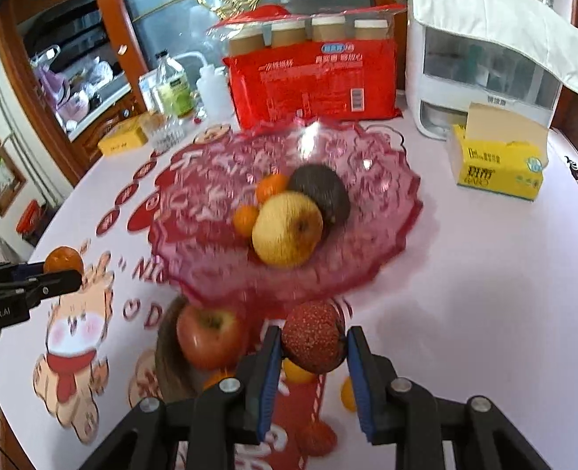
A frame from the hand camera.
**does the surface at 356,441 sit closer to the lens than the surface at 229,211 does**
yes

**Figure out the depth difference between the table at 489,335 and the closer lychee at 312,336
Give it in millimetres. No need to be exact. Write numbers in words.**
eighty-five millimetres

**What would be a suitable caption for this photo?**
A black gripper holds a bumpy, reddish, round object in front of a bowl of fruit on a table.

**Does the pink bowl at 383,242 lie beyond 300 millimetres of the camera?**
no

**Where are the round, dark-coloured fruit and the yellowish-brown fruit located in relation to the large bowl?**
They are next to each other in the large bowl.

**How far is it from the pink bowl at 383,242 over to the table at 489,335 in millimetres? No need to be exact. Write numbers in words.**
one hundred forty-three millimetres

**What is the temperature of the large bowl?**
It cannot be determined from the photo.

